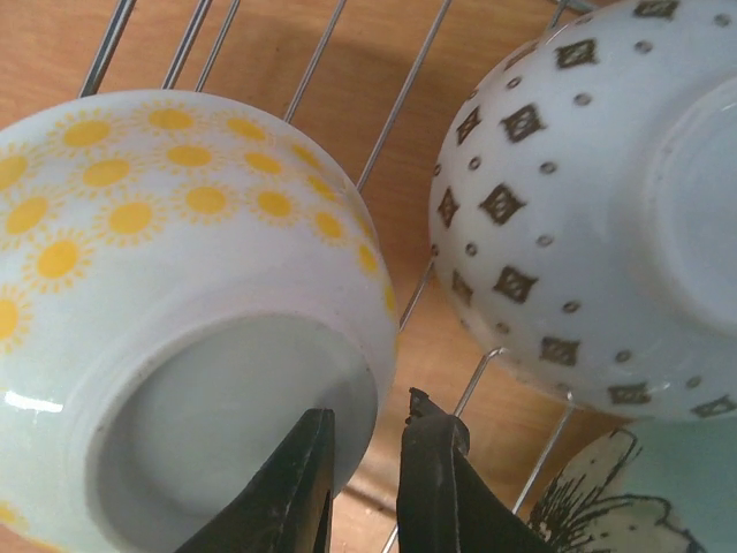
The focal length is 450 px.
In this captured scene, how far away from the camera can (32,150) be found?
0.083 metres

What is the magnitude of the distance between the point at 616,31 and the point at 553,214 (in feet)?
0.138

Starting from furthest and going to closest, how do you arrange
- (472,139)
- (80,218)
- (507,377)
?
(507,377), (472,139), (80,218)

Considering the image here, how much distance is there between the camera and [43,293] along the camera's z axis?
73 mm

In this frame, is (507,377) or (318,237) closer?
(318,237)

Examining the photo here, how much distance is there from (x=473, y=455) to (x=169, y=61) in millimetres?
188

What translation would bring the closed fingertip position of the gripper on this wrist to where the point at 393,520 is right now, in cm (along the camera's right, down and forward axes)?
(1.0, 6.1, 7.7)

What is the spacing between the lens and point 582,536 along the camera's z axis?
0.396 feet

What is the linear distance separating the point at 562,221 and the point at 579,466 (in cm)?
8.5

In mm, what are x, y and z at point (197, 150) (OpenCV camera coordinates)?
(-33, -24, 88)

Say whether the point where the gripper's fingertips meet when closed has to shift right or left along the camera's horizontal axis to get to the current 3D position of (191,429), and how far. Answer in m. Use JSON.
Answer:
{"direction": "left", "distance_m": 0.034}

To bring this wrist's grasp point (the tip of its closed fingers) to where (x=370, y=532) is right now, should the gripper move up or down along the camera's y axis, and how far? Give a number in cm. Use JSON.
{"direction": "down", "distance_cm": 6.6}

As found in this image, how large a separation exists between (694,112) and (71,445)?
0.415ft

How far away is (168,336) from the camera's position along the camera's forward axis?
0.073 m

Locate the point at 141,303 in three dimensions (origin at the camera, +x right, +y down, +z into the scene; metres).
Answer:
(-0.037, 0.005, 0.074)

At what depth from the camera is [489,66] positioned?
0.529 feet

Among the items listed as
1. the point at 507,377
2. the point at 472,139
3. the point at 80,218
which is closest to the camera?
the point at 80,218

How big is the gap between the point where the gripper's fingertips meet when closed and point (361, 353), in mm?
19

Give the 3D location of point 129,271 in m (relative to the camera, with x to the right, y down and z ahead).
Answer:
(-0.039, 0.000, 0.075)

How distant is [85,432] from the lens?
0.236 feet

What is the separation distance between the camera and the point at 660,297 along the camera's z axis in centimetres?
8.7

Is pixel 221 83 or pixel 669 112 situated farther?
pixel 221 83

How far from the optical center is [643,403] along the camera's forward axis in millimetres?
101

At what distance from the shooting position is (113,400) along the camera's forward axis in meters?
0.072

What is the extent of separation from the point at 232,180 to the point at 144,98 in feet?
0.098

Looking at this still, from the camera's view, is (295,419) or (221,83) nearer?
(295,419)

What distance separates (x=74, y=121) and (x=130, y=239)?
0.032m
